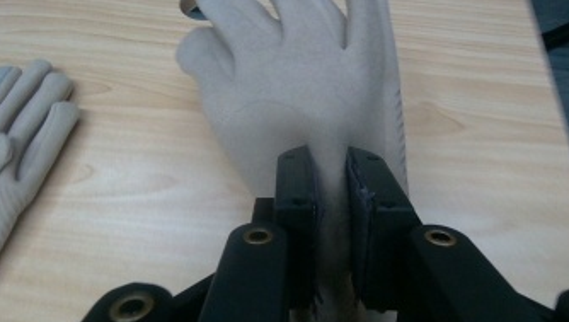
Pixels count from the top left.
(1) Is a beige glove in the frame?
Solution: yes
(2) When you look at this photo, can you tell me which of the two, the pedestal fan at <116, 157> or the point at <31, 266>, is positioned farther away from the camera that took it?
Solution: not in view
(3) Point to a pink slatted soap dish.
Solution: not in view
